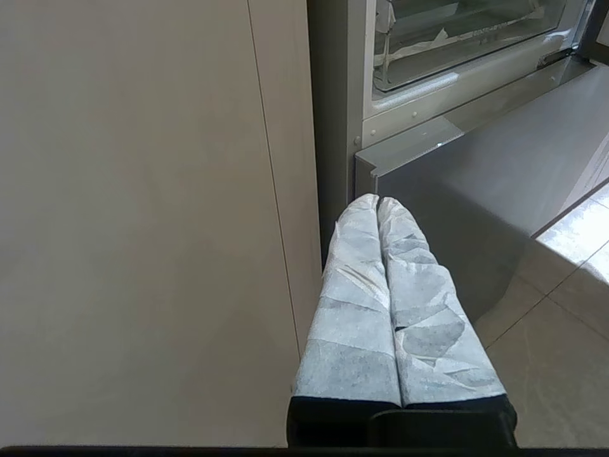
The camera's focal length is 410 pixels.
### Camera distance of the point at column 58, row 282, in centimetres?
42.2 centimeters

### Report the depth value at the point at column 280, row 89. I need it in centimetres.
44.0 centimeters

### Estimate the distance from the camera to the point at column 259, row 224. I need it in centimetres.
53.1 centimeters

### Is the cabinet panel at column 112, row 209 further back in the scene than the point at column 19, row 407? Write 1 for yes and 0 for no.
0

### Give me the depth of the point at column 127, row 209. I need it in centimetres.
41.9 centimeters

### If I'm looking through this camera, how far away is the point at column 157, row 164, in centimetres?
41.0 centimeters

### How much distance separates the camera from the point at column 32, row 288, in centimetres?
41.0 centimeters

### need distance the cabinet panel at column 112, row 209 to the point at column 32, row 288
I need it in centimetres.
10.5 centimeters

